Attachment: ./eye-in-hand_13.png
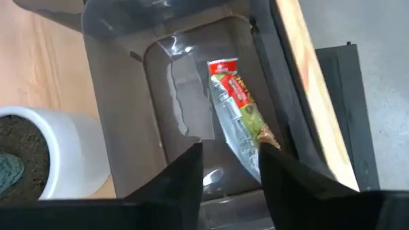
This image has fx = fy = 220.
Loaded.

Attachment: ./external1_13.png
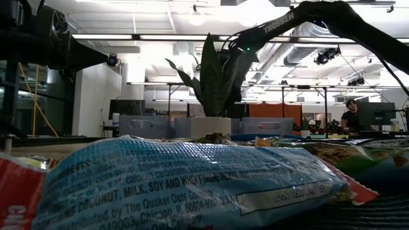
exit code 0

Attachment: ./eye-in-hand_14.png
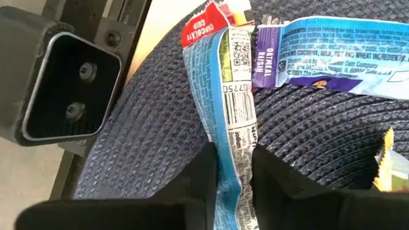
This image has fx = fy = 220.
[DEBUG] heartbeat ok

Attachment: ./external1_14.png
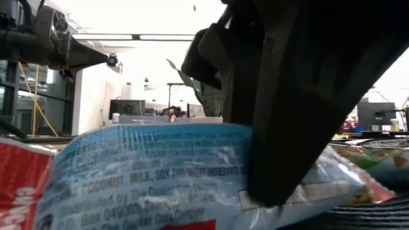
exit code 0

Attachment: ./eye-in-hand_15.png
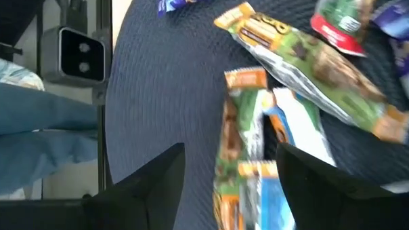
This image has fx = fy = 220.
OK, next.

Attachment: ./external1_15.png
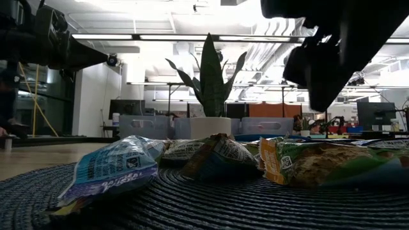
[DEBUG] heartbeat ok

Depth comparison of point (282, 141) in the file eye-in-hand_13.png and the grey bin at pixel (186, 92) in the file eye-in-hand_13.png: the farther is the grey bin at pixel (186, 92) in the file eye-in-hand_13.png.
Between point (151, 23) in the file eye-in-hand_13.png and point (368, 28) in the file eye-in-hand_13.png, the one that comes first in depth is point (151, 23) in the file eye-in-hand_13.png.
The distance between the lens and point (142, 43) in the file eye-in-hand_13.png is twenty-three centimetres.
